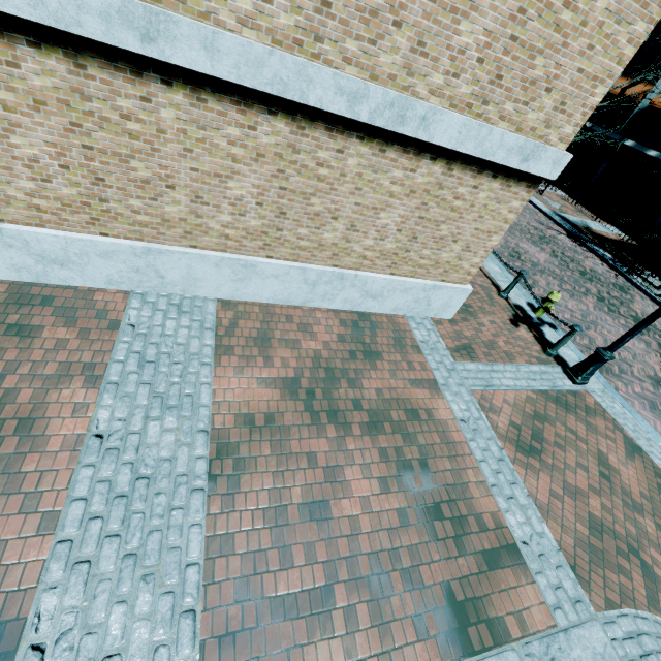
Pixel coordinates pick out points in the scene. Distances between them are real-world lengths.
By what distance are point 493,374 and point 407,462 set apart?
2965 millimetres

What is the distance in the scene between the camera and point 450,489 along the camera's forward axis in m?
4.47

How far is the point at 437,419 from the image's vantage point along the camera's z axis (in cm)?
525

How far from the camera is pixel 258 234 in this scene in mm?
5098

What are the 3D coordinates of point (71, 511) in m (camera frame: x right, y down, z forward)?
(-2.44, 1.71, 3.12)

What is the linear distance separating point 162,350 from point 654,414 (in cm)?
1004

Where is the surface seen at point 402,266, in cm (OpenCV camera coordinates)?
(133, -118, 613)

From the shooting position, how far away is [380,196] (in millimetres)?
5031

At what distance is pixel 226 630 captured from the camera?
2893mm

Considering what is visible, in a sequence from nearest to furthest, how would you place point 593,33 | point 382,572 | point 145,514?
1. point 145,514
2. point 382,572
3. point 593,33

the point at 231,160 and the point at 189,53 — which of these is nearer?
the point at 189,53

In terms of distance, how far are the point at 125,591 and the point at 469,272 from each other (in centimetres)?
679

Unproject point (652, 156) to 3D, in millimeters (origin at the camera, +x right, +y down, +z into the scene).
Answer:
(17552, -9495, 18031)

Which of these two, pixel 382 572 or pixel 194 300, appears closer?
pixel 382 572

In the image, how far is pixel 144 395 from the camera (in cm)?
411

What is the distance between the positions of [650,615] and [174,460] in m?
6.05

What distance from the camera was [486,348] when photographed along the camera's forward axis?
7008mm

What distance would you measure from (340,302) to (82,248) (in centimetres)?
408

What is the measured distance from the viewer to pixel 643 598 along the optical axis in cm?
422

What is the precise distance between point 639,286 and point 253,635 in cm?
1689

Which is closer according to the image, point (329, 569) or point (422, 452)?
point (329, 569)

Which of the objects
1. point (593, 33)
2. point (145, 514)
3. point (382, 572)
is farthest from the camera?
point (593, 33)

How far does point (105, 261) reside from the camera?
4.82 m
